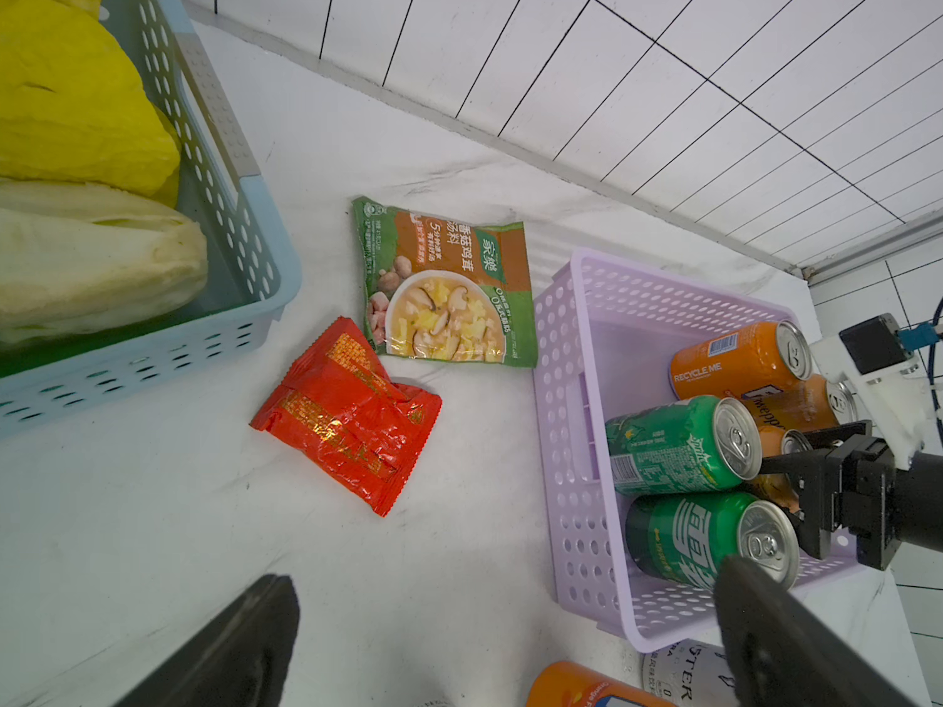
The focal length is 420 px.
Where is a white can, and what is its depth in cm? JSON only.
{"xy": [684, 672], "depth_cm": 30.1}
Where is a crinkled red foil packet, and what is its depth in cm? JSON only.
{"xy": [358, 421], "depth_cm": 26.3}
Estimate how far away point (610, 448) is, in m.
0.351
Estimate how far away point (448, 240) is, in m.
0.348
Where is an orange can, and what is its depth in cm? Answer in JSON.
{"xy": [755, 361], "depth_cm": 37.4}
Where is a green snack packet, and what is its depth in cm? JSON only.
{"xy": [446, 273], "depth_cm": 33.8}
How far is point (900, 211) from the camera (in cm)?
61.3
